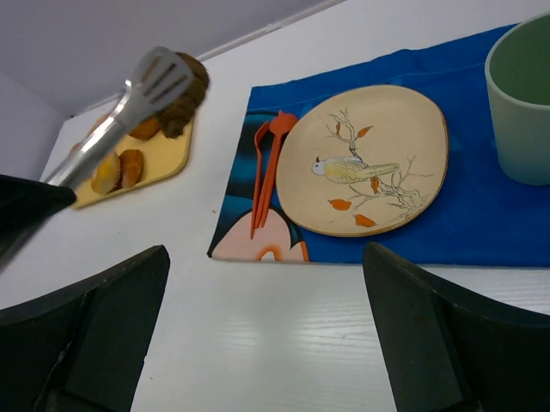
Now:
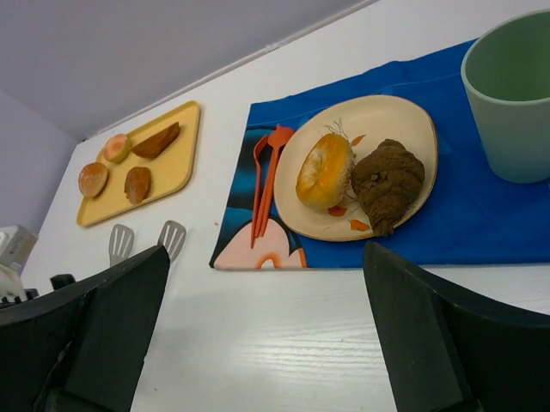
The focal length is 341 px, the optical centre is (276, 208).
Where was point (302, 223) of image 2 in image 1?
[305, 216]
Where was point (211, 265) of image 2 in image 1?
[209, 255]
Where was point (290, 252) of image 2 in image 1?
[292, 245]
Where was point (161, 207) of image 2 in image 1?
[155, 192]
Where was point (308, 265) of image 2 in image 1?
[310, 259]
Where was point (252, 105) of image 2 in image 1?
[253, 88]
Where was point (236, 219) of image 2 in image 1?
[236, 208]
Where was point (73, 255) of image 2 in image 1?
[63, 237]
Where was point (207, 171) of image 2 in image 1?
[204, 156]
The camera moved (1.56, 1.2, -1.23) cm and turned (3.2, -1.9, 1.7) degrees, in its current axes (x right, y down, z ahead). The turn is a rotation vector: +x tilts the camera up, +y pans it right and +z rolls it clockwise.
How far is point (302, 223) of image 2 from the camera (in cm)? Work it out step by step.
In image 1: (305, 216)
Lens distortion: small
Without the rotation = (305, 216) rotated by (-3.2, 1.9, -1.7) degrees = (317, 234)
Disparity in x = 317 − 302 = 15 px
Pixels from centre = 317 − 276 = 41 px
Depth = (focal length × move right − pixels from centre × move ahead) ÷ disparity = (341 × 1.56 − 41 × (-1.23)) ÷ 15 = (531.96 − (-50.43)) ÷ 15 = 582.39 ÷ 15 = 38.8 cm
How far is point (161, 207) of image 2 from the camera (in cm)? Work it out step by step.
In image 1: (155, 192)
Lens distortion: small
Without the rotation = (155, 192) rotated by (-3.2, 1.9, -1.7) degrees = (168, 215)
Disparity in y = 215 − 207 = 8 px, too small to triangulate
Depth ≈ 58.8 cm
